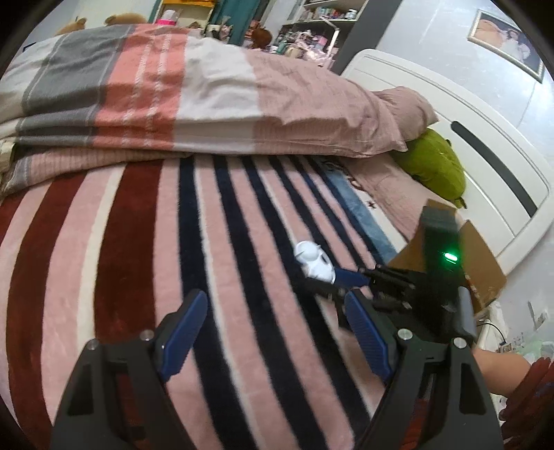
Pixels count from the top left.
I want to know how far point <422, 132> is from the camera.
~55.8 centimeters

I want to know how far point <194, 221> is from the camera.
~28.3 centimeters

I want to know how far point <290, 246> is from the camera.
~32.0 centimeters

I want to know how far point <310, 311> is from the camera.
~25.6 centimeters

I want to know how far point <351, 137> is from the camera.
~48.8 centimeters

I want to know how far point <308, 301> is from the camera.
~26.5 centimeters

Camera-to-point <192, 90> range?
~31.1 centimeters

